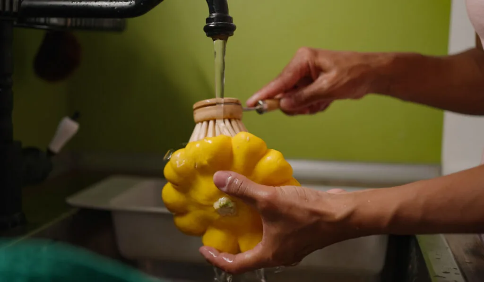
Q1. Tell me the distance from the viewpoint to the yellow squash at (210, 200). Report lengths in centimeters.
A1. about 64.3 cm

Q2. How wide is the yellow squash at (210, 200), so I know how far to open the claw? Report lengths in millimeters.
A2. about 126 mm

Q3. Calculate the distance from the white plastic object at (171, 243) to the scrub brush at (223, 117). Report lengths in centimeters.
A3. about 22.8 cm

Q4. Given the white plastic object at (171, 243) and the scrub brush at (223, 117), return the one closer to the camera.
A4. the scrub brush

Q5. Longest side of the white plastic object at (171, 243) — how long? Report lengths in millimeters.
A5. about 429 mm

